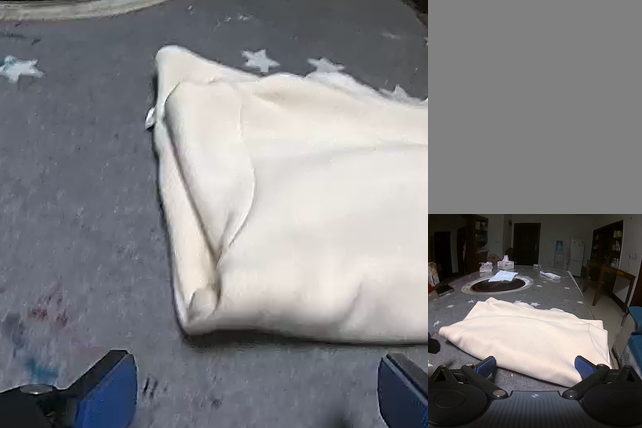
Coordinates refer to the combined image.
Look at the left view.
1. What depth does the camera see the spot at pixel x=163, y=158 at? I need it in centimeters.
The spot at pixel x=163, y=158 sits about 25.5 centimeters away.
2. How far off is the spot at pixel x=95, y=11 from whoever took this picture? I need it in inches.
The camera is 14.2 inches from the spot at pixel x=95, y=11.
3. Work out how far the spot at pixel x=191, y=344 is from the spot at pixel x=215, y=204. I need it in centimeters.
Straight line: 5.4 centimeters.
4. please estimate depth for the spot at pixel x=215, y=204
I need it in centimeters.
That's 22.2 centimeters.
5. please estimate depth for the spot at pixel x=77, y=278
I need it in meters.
Approximately 0.207 meters.
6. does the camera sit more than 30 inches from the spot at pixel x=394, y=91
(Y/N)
N
